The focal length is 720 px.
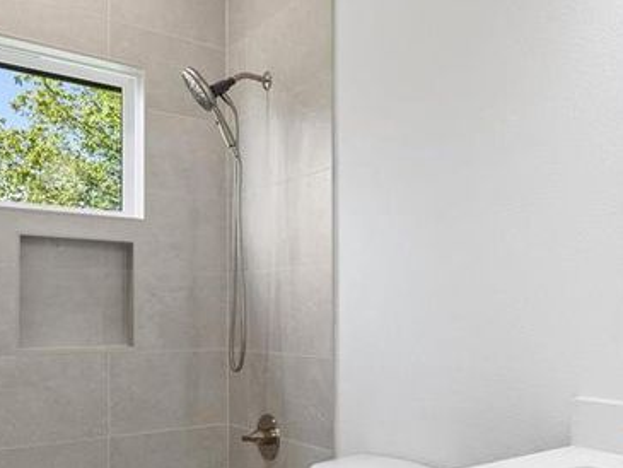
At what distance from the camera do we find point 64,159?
9.67ft

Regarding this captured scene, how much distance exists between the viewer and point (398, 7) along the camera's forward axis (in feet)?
6.99

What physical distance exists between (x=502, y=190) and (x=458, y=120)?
0.25 m

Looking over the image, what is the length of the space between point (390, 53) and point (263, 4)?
0.91m

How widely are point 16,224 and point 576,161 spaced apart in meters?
1.94

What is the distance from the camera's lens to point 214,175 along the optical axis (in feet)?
10.1

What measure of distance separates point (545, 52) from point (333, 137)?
2.98 feet

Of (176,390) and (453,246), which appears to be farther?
(176,390)

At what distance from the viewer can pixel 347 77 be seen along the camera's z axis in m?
2.36

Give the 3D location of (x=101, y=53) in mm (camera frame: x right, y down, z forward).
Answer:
(-698, -617, 2911)

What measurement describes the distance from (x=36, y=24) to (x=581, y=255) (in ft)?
6.98

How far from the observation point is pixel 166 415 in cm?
286

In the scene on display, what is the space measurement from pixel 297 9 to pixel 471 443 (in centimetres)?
165

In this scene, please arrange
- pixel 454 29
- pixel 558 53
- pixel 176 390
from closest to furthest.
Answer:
1. pixel 558 53
2. pixel 454 29
3. pixel 176 390

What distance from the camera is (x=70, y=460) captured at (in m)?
2.67

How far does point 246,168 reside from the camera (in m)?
2.98

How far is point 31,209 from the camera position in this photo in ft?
8.96

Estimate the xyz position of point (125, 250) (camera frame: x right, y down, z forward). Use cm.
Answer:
(-66, 8, 293)

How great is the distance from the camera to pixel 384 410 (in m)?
2.07

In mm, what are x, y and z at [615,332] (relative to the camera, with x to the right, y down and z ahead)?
(619, 196, 1362)

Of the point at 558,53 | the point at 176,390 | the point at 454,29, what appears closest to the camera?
the point at 558,53

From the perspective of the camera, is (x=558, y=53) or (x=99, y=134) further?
(x=99, y=134)

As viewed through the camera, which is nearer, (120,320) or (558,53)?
(558,53)
